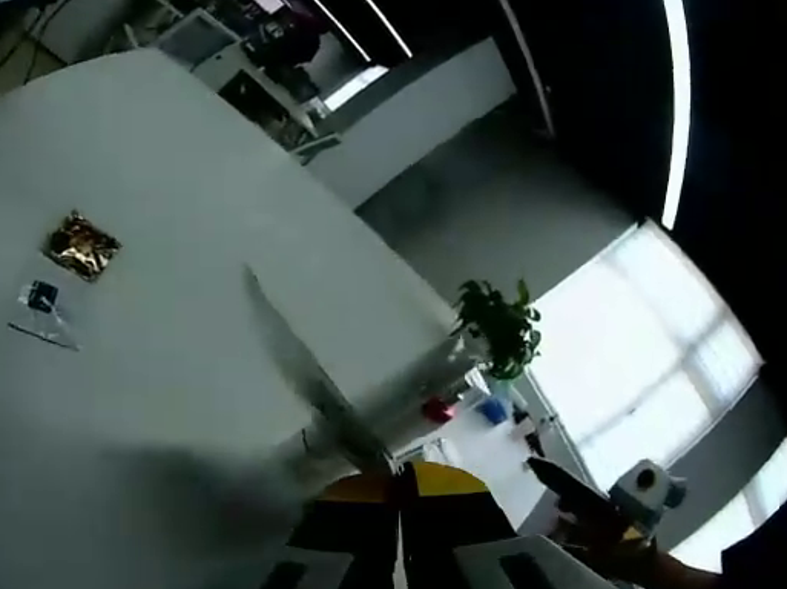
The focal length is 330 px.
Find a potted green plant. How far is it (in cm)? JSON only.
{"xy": [494, 321], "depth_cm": 105.5}
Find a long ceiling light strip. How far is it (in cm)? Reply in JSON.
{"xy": [364, 52], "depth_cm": 457.8}
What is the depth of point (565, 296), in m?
2.457
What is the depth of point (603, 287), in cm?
229.3
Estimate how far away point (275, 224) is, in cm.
52.6
